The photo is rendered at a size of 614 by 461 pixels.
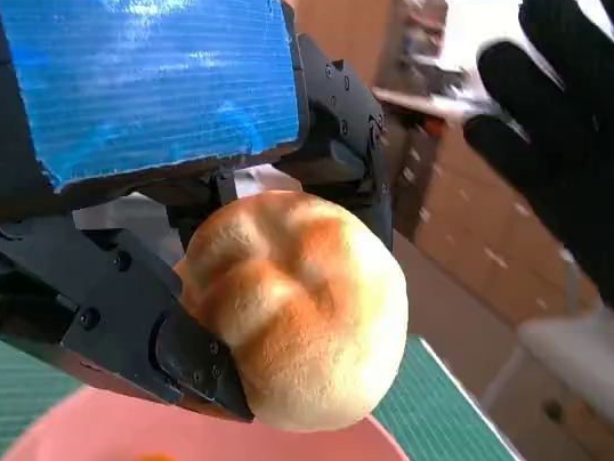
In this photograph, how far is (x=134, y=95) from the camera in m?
0.06

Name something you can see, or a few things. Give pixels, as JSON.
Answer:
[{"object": "roll", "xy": [301, 305]}]

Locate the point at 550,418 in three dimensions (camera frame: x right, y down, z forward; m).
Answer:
(0.821, 0.633, 1.518)

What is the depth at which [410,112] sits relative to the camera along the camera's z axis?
297.0 cm

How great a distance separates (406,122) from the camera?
3005 mm

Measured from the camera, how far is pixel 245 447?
10.77 inches

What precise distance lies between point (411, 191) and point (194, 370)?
2898mm

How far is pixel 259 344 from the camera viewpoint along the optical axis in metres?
0.10

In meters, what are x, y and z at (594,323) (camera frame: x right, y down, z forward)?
(0.825, 0.268, 1.296)

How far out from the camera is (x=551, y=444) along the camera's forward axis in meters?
1.41

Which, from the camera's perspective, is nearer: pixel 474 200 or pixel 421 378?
pixel 421 378

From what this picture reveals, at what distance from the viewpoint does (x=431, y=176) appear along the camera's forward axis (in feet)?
8.91

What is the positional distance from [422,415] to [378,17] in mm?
3195

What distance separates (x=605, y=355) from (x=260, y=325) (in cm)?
132.5

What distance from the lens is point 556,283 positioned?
1.84m

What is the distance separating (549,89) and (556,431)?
5.366ft

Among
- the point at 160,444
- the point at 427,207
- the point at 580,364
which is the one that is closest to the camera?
the point at 160,444

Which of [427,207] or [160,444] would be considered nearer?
[160,444]
